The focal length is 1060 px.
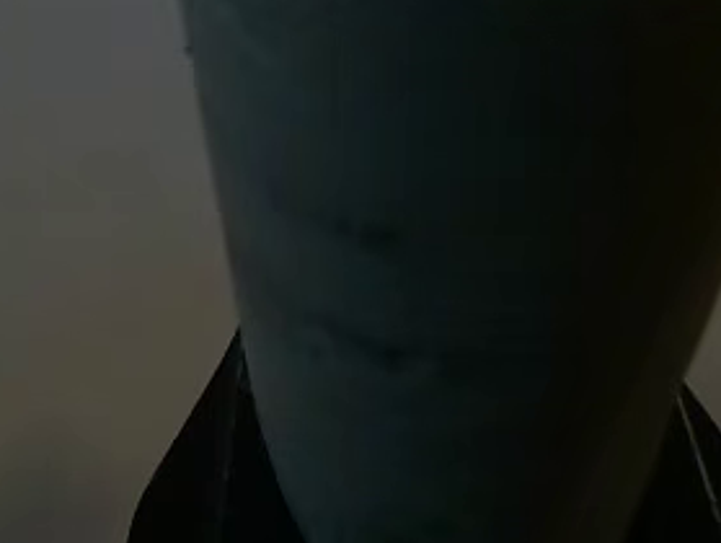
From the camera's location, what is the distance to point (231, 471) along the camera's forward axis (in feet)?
0.229

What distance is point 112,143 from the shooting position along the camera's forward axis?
13.33 inches

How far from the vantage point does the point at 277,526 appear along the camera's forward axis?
0.068 metres

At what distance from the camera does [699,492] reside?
0.236 ft

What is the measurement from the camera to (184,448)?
0.249 feet

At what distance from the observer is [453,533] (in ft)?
0.201

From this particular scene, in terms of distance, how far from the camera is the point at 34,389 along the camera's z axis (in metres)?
0.411
